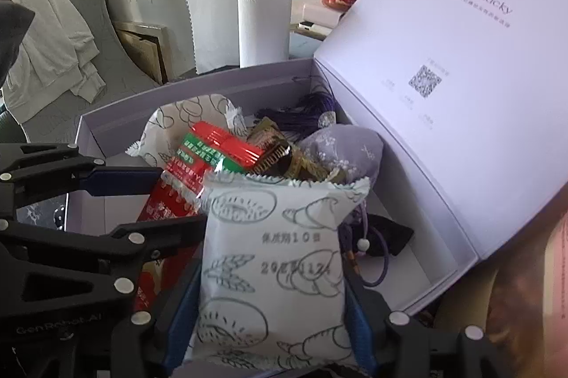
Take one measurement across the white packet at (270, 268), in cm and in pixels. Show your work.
True size ≈ 4.7 cm
Edges: (202, 262), (343, 276)
Size in pixels = √((343 - 202)² + (276 - 262)²) = 142 px
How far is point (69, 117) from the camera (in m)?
0.630
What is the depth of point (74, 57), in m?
0.572
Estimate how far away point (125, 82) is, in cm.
72.7
